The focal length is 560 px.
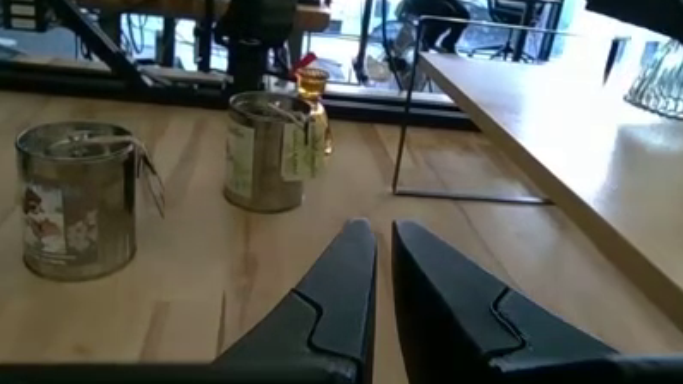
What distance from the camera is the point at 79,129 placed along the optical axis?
387mm

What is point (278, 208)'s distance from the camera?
506 mm

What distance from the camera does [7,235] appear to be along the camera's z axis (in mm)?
419

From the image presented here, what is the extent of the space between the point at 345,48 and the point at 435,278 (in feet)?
12.03

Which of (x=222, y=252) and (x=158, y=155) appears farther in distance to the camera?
(x=158, y=155)

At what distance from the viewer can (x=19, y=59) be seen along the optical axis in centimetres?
75.0

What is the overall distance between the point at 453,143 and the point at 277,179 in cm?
33.7

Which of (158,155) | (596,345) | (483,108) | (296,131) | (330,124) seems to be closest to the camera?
(596,345)

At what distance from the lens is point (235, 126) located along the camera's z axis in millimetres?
483

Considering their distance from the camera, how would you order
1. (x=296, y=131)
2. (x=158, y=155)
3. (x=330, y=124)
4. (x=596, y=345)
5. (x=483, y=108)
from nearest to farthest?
(x=596, y=345) → (x=483, y=108) → (x=296, y=131) → (x=158, y=155) → (x=330, y=124)

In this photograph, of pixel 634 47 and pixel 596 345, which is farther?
pixel 634 47

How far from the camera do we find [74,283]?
0.38m

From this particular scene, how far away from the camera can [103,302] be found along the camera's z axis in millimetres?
367

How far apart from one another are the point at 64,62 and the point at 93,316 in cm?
55.3

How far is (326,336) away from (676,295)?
0.17 meters

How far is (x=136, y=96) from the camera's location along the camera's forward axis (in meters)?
0.72

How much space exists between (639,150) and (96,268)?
35.7 cm

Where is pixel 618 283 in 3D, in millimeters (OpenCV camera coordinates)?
(234, 77, 474)

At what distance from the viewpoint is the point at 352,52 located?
3.60m

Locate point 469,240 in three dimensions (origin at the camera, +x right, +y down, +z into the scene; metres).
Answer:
(0.115, 0.044, 0.508)

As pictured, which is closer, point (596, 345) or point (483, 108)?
point (596, 345)

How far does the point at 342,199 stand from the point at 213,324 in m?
0.22

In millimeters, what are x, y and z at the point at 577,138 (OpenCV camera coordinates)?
(142, -33, 334)
